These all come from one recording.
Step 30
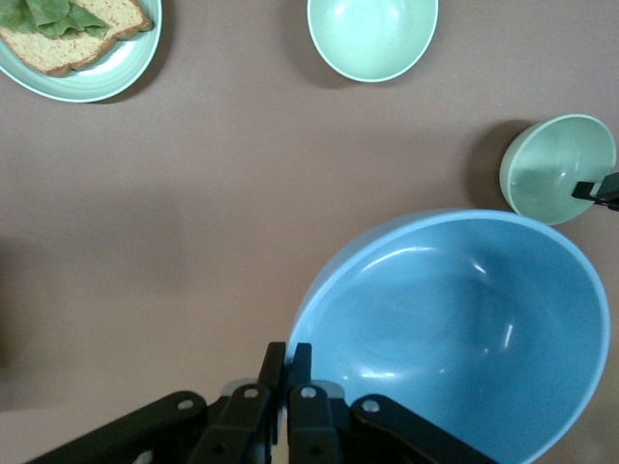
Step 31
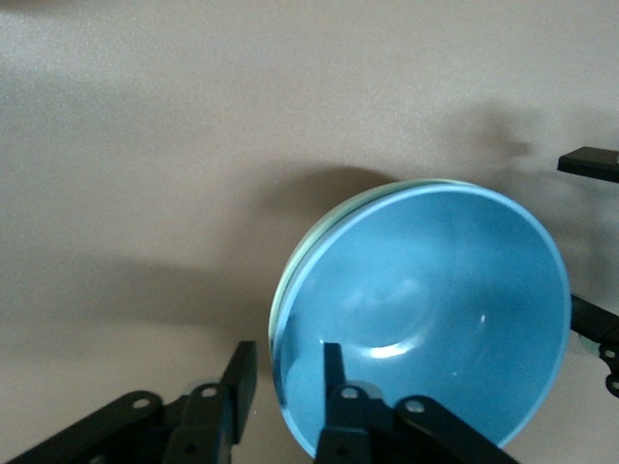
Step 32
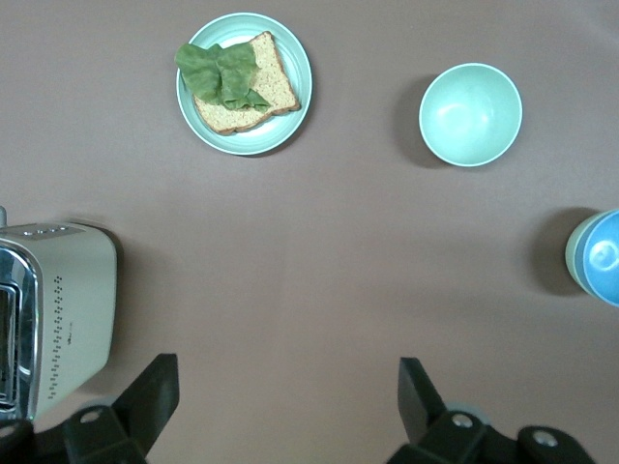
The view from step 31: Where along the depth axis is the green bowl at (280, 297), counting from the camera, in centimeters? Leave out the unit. 14.8
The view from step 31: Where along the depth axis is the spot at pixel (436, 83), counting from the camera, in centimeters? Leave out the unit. 19.3
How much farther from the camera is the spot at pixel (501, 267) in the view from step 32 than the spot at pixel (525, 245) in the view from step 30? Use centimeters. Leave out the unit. 42.0
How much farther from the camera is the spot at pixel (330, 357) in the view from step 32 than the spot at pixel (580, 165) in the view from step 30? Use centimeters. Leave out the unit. 13.0
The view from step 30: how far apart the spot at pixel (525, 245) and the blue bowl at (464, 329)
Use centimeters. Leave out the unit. 5.7
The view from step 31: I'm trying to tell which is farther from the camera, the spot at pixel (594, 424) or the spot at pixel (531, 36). spot at pixel (594, 424)
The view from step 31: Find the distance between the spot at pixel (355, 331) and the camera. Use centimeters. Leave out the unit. 20.2
